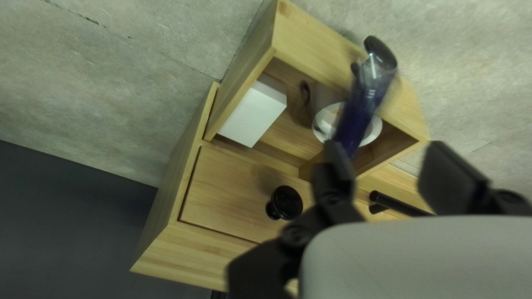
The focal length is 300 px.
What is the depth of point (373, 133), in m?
0.275
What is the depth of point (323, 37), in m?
0.229
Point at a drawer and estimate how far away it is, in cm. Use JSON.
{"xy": [233, 182], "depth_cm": 25.9}
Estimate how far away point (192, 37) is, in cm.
27.3
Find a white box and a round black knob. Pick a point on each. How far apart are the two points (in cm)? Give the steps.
White box: at (261, 106), depth ≈ 25.5 cm
Round black knob: at (285, 205), depth ≈ 24.6 cm
Gap across the image ≈ 8.6 cm
Depth gap = 25.5 − 24.6 = 0.9 cm
Distance = √(gap across the image² + depth gap²) = √(8.6² + 0.9²) = 8.6 cm
